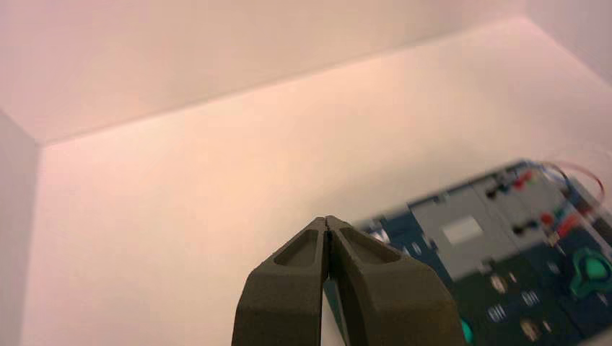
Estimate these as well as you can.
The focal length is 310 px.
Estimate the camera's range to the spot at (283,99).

639 millimeters

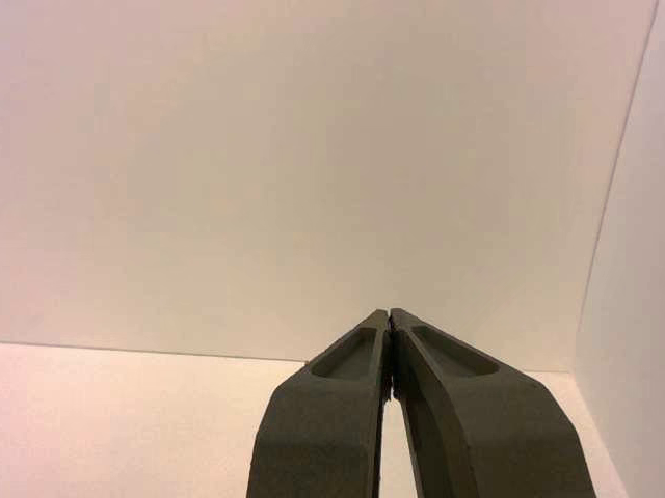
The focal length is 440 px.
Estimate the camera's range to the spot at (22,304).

735 millimeters

